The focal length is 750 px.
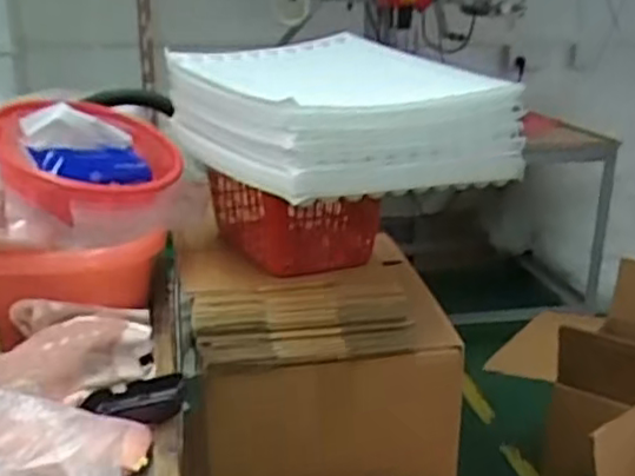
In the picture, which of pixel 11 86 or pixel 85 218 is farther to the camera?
pixel 11 86

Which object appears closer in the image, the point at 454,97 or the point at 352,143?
the point at 352,143

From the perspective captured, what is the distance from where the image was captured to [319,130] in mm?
738

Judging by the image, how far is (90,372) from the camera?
78.3cm

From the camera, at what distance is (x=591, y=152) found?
2257mm

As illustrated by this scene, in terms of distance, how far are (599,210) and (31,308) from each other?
1.88 meters

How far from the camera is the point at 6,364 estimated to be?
751 millimetres

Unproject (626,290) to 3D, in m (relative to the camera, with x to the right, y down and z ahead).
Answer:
(0.697, 0.118, 1.674)

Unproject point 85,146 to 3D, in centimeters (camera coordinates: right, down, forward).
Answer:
(-29.3, -11.5, 95.9)

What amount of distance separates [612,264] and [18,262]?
208.0 cm

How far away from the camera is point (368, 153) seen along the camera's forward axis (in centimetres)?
75.9

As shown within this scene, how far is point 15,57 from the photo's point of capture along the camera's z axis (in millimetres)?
1848

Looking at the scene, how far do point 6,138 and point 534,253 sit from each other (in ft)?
6.24

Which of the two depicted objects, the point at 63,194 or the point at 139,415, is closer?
the point at 139,415

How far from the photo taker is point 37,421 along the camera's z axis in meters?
0.54

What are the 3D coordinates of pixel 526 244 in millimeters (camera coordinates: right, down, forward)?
(703, 22, 2509)

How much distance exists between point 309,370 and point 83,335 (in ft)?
0.85

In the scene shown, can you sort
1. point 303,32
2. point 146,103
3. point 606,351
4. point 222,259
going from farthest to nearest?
1. point 303,32
2. point 606,351
3. point 146,103
4. point 222,259

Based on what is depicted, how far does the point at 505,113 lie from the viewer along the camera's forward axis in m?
0.84

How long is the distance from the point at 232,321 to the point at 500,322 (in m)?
1.48

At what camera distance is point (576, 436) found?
1.44 m

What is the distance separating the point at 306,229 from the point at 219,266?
0.13 m

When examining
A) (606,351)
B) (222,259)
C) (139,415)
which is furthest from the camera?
(606,351)
